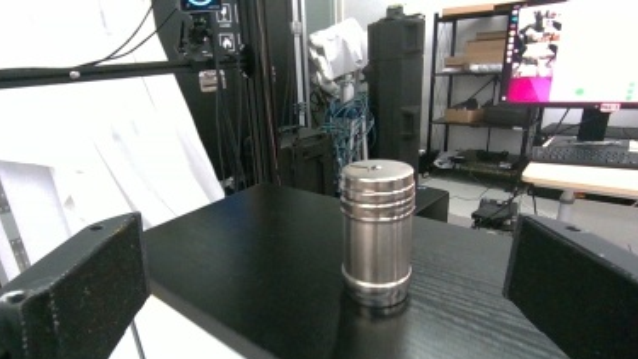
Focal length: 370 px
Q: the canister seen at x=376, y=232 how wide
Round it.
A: About 4cm.
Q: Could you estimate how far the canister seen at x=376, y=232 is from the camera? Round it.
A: About 20cm.
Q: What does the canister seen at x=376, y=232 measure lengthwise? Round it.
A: About 9cm.
